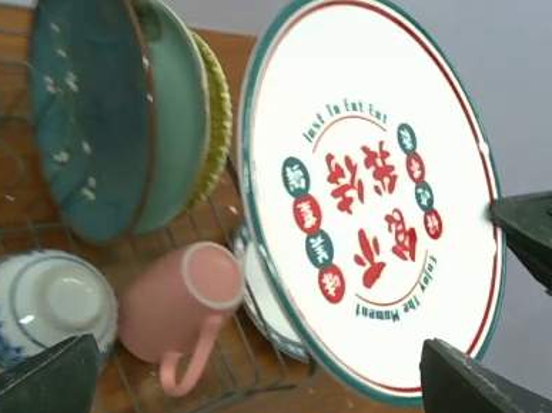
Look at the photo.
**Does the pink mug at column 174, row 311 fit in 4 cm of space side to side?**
no

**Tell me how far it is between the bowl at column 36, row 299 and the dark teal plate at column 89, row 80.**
About 18.1 cm apart.

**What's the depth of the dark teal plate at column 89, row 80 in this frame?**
Looks like 44.1 cm.

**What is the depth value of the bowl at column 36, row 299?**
Close to 38.3 cm.

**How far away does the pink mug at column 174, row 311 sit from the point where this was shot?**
It's 42.4 cm away.

